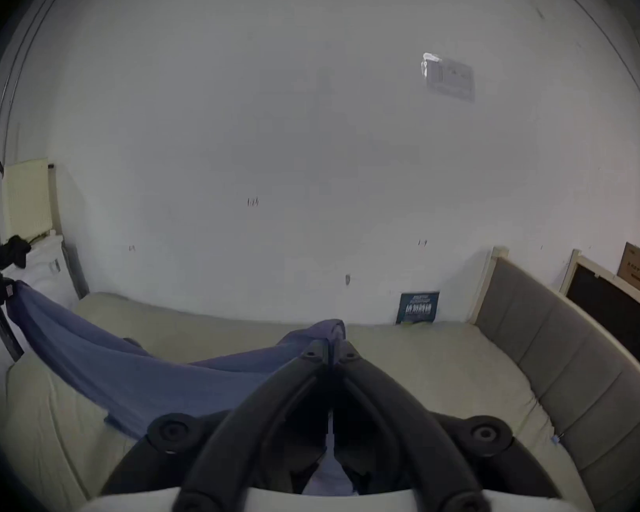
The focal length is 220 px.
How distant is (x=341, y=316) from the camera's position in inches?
33.83

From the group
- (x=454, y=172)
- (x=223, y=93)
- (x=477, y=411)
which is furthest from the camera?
(x=454, y=172)

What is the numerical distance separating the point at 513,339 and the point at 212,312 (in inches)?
45.51

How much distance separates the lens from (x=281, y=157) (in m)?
0.654

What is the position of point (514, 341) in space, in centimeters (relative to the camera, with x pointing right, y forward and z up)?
(64.3, 52.2, -29.8)

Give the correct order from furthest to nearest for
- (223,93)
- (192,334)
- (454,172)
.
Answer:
1. (192,334)
2. (454,172)
3. (223,93)

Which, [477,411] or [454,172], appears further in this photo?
[454,172]

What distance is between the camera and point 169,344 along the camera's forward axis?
0.648 metres

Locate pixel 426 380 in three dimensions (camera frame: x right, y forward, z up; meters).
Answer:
(0.307, 0.545, -0.373)

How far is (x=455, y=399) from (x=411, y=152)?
2.507 feet

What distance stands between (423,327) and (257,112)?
984mm

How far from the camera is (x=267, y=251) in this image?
30.25 inches

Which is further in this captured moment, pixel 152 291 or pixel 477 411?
pixel 152 291

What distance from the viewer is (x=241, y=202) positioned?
70.8cm

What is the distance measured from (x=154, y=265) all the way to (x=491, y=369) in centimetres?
134.0

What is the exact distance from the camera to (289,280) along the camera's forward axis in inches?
31.77

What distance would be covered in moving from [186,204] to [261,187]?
0.299 m

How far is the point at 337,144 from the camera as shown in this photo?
635 millimetres

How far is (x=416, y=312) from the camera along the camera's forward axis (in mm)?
846

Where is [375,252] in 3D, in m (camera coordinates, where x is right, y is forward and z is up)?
(0.193, 0.764, 0.012)

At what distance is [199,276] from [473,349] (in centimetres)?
106.8

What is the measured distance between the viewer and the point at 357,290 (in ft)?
2.687
